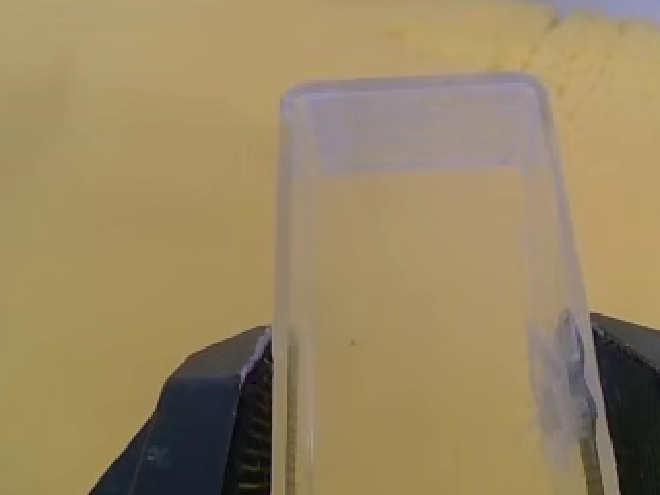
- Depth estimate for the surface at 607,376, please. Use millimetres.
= 88
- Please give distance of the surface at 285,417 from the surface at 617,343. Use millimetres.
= 36
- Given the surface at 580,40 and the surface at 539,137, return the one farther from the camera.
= surface at 580,40
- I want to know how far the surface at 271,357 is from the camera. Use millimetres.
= 89
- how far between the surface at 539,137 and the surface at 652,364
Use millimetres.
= 56
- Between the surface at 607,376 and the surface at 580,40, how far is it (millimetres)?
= 200
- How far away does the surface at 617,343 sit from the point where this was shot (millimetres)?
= 85
